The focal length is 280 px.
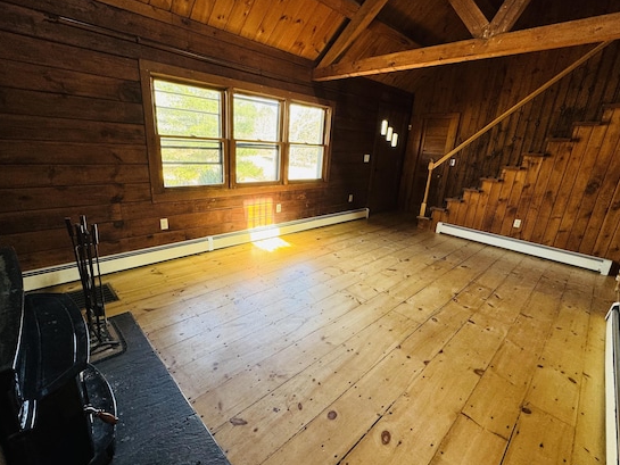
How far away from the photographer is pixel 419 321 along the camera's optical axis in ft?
7.35

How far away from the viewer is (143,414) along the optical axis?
1.37 meters

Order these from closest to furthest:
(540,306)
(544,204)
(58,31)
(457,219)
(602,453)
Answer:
(602,453) < (58,31) < (540,306) < (544,204) < (457,219)

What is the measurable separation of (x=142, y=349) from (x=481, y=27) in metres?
3.78

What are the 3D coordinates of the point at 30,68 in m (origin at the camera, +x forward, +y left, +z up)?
(2.05, 2.06, 1.20)

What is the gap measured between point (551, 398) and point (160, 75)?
3.80 meters

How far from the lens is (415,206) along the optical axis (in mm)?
6093

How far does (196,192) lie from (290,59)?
6.78 ft

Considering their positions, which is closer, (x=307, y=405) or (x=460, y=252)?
(x=307, y=405)

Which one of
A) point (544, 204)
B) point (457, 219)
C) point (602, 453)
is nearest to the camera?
point (602, 453)

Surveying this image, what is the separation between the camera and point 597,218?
347 centimetres

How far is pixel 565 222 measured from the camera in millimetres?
3677

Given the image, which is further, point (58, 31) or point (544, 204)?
point (544, 204)

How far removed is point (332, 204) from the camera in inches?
191

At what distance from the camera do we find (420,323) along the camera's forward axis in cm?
221

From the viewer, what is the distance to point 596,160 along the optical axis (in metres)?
3.40

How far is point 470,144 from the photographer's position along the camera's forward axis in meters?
5.21

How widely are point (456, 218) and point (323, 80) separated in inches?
115

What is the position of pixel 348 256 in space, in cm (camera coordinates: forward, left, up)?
(348, -46, -29)

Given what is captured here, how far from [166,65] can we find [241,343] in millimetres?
2582

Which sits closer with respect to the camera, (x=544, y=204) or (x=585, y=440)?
(x=585, y=440)

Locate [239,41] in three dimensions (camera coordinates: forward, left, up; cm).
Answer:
(305, 77, 206)

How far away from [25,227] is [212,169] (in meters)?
1.68
